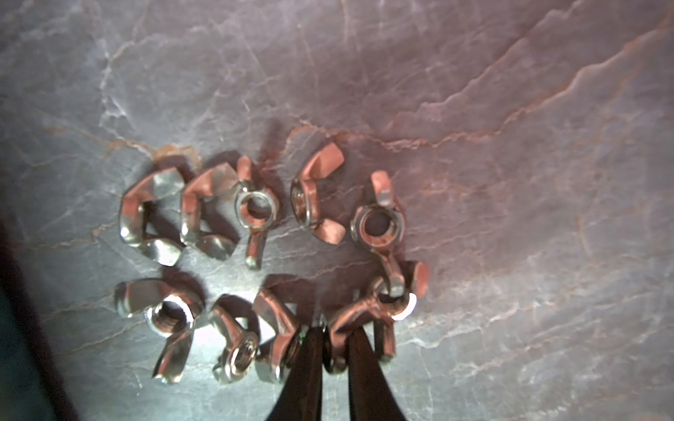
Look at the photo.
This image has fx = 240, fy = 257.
Along the camera's viewing axis, the wing nut seen at 350,316 is 0.09 m out.
